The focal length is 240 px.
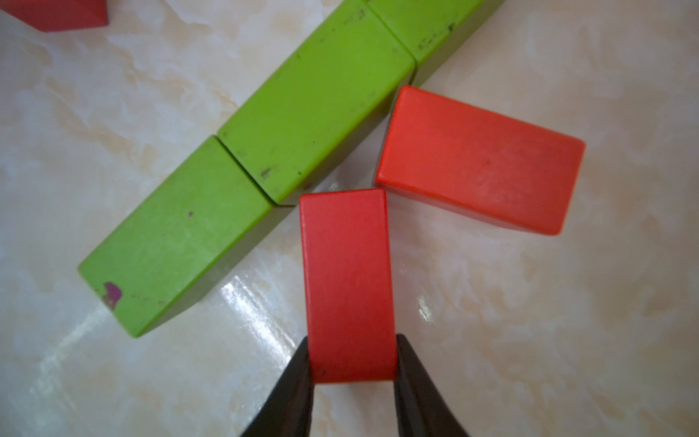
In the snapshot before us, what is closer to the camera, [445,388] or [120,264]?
[120,264]

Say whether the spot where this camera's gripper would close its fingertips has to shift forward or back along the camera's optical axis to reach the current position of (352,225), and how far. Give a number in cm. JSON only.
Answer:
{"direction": "back", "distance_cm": 1.8}

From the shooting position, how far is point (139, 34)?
11.2cm

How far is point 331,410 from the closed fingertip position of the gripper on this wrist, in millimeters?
39

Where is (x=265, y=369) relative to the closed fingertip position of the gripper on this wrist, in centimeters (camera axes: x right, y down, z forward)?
(-3.9, 1.6, 1.7)

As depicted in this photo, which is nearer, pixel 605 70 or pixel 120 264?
pixel 120 264

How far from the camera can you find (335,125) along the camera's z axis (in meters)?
0.078

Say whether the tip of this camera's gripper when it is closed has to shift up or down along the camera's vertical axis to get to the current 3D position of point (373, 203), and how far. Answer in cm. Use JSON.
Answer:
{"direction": "up", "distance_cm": 5.3}

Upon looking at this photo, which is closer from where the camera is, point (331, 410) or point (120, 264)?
point (120, 264)

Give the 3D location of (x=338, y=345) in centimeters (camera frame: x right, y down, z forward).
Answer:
(-0.3, 3.9, 7.6)

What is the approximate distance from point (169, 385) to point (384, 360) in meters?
0.106

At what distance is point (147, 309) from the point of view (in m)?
0.079

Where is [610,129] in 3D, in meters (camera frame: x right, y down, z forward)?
(0.117, -0.034, 0.110)

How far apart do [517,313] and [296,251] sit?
103 mm

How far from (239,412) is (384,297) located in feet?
0.307

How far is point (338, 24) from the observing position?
0.077m

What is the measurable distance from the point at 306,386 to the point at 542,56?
0.156m

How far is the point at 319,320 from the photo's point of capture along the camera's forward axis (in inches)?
3.02

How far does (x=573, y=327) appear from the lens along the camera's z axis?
11.1 centimetres

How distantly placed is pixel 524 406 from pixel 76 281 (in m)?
0.212

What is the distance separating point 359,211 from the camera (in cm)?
7.8

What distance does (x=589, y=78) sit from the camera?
0.360 feet

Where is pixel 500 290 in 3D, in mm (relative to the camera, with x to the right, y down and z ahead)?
(68, 33, 111)

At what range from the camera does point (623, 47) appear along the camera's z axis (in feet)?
0.360
